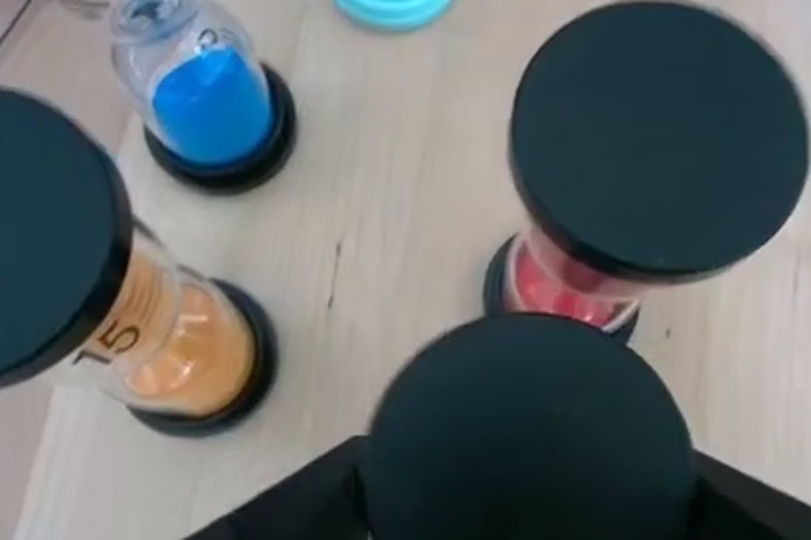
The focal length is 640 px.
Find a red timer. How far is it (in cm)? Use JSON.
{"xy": [657, 139], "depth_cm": 9.8}
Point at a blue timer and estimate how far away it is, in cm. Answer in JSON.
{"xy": [212, 101], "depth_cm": 17.4}
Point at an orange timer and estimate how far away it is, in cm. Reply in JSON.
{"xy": [171, 331], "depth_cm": 12.8}
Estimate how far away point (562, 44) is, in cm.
10.1
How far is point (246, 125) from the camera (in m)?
0.185
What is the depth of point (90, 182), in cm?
9.3
